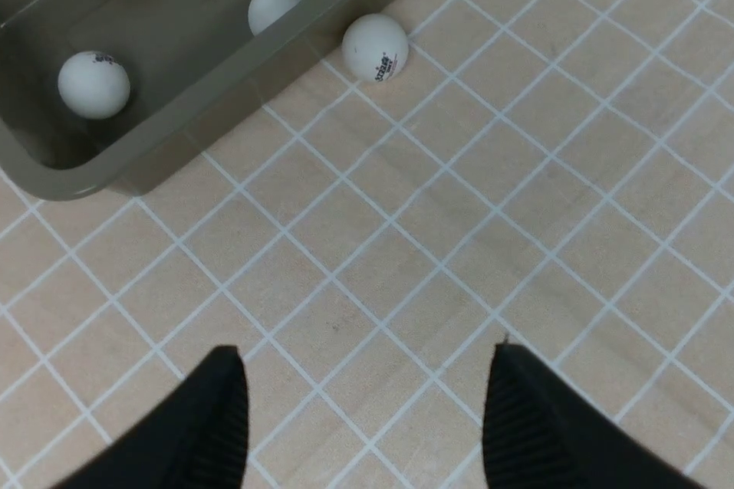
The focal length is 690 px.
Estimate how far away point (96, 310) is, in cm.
39.1
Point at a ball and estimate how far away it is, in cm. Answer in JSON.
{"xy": [375, 39], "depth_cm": 40.0}
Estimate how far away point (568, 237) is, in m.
0.39
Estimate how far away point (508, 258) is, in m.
0.39
